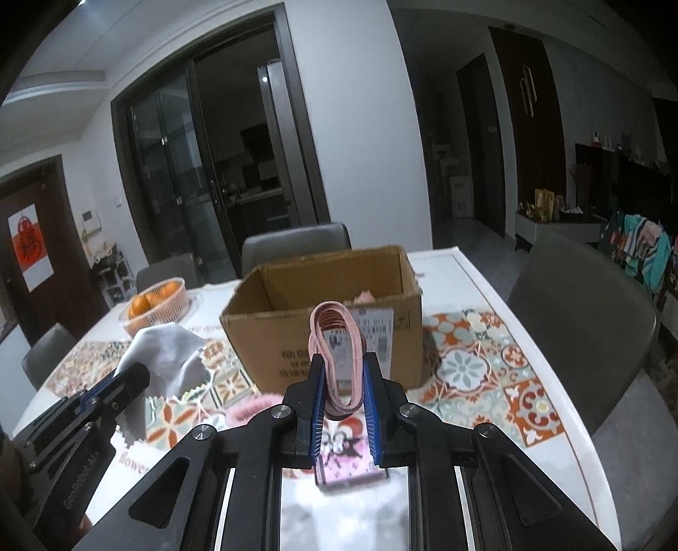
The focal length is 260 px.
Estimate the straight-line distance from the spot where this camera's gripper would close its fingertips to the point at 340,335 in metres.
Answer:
0.15

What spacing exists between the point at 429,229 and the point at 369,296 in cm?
122.4

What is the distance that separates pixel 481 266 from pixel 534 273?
1.79m

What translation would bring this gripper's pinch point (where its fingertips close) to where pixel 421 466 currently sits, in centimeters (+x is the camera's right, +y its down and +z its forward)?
(1.8, 0.6, -7.7)

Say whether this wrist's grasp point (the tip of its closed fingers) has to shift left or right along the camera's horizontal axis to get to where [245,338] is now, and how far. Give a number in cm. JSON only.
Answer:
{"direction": "left", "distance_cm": 11.6}

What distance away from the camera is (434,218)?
10.892 ft

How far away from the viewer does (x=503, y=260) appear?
6.707ft

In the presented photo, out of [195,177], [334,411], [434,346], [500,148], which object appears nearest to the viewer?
[334,411]

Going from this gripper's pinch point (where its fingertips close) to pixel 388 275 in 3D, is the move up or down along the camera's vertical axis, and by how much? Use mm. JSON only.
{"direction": "up", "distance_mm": 62}

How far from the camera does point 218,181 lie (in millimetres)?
1500

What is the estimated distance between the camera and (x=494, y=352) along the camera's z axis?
33.9cm

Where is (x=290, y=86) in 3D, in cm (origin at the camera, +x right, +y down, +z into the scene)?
(-28.7, -113.7, 109.7)

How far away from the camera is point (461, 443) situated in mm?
62

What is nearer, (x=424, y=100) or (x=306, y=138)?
(x=306, y=138)

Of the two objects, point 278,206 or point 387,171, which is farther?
point 278,206

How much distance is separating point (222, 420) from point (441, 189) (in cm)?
375.3

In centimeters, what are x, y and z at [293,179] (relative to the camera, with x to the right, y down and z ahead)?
(-31.6, -71.4, 153.7)

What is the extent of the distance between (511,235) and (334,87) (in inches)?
85.34

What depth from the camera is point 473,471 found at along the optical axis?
0.06 metres

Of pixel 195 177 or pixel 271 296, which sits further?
pixel 195 177

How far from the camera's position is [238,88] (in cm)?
254.0

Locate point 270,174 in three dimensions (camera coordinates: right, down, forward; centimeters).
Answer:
(-103.3, -167.7, 337.8)

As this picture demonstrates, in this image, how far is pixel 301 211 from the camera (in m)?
1.63

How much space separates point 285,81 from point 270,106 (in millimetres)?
245

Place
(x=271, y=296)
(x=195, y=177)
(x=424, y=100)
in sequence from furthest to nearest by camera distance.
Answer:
(x=424, y=100), (x=195, y=177), (x=271, y=296)

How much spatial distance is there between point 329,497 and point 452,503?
0.24 meters

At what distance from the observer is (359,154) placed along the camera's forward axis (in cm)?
127.5
